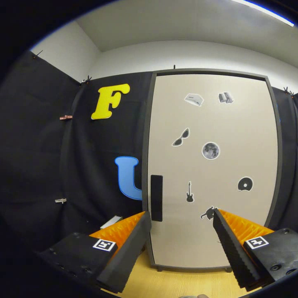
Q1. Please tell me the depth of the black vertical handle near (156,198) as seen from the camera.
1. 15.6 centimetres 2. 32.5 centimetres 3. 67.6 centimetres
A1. 2

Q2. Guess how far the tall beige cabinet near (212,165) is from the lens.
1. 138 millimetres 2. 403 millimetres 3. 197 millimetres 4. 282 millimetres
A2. 4

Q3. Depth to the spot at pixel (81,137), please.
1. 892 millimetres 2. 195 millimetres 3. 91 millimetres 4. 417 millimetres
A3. 1

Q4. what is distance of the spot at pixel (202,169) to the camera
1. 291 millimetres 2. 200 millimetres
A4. 1

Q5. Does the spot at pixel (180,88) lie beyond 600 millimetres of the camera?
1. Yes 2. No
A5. 2

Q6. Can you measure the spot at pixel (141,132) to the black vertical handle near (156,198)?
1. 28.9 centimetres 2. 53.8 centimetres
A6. 2

